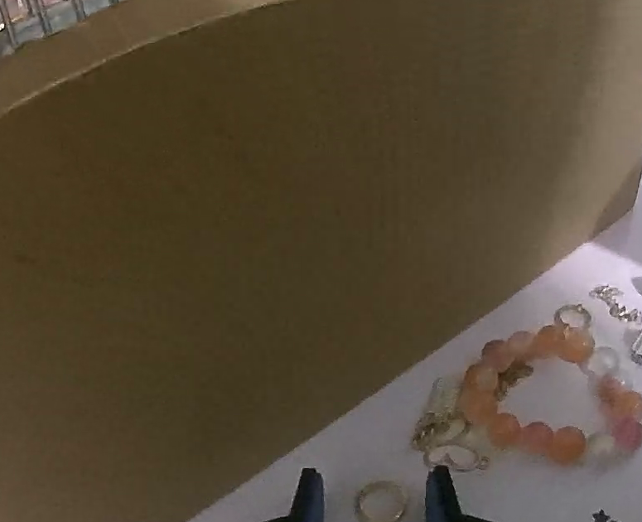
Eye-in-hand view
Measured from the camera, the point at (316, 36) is 0.08 meters away.
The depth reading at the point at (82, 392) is 0.09 meters.
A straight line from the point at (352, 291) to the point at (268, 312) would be 0.02 meters long.
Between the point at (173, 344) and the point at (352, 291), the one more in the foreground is the point at (173, 344).
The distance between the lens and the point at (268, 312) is 0.11 meters.
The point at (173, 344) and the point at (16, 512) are 0.05 meters apart.
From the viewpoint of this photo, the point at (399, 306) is 0.13 meters away.
